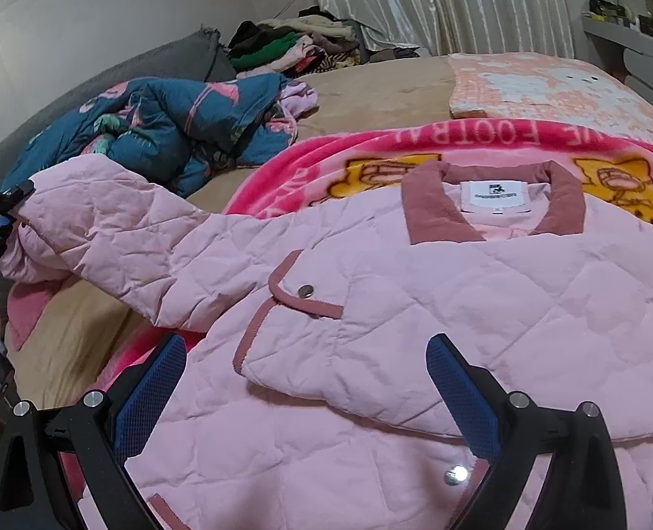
Which object, pixel (206, 319) or pixel (233, 22), has more distance to the camera? -> Pixel (233, 22).
Pixel (455, 34) or pixel (193, 372): which one is nearer the camera? -> Pixel (193, 372).
Depth estimate for pixel (218, 492), please. Answer in mm. -> 166 mm.
What depth would a depth sensor at the camera report for pixel (252, 179)? Answer in mm. -> 545 mm.
So how far away from us is pixel (296, 173) in this picture? Answer in mm. -> 542 mm.
